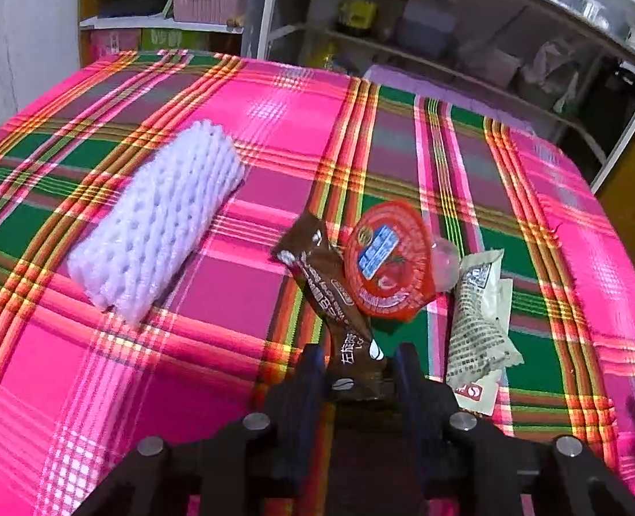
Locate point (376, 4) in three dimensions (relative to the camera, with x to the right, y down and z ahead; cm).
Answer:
(15.8, -79.4, 88.8)

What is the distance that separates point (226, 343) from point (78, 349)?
6.6 centimetres

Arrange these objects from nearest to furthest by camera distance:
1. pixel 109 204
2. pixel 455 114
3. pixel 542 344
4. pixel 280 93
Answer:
1. pixel 542 344
2. pixel 109 204
3. pixel 280 93
4. pixel 455 114

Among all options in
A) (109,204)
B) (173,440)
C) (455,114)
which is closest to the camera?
(173,440)

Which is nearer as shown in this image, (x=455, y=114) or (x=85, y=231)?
(x=85, y=231)

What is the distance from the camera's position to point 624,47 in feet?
1.587

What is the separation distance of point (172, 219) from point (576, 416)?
0.207 metres

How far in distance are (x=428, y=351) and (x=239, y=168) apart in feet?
0.441

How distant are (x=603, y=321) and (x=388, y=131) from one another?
217 millimetres

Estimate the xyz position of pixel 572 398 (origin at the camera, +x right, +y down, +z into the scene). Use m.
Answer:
(0.123, 0.070, 0.130)

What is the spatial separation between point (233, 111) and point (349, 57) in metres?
0.996

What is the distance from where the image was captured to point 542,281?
7.17 inches

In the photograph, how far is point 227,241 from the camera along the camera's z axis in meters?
0.168

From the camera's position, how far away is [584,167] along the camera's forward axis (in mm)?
872

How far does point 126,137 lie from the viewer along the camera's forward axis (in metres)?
0.218

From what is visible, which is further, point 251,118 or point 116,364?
point 251,118

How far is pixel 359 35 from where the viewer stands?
3.145 ft

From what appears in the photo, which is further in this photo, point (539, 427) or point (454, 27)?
point (454, 27)

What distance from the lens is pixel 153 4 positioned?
0.809 meters

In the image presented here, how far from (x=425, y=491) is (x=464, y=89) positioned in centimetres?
117.9

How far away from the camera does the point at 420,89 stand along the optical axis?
34.99 inches

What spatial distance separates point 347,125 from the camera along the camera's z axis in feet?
0.874

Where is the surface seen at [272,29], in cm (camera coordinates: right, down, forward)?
(-14.2, -61.9, 81.5)
